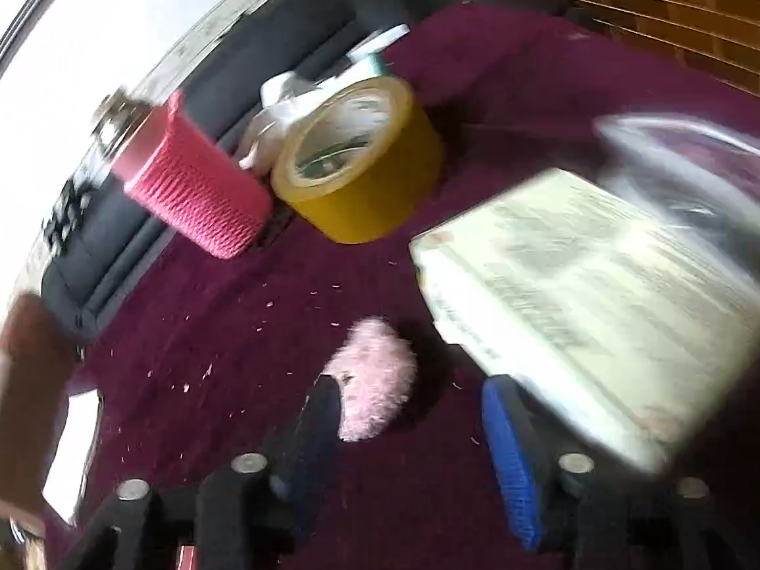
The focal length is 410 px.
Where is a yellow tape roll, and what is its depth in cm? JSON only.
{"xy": [358, 176], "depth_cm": 23.1}
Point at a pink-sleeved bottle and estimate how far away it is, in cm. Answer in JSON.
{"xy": [195, 187], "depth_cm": 29.0}
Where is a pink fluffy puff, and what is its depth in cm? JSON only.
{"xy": [374, 386], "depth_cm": 17.6}
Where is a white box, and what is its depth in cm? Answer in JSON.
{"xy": [576, 299], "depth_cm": 11.1}
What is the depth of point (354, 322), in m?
0.24
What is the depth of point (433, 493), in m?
0.16
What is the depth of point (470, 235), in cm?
14.4
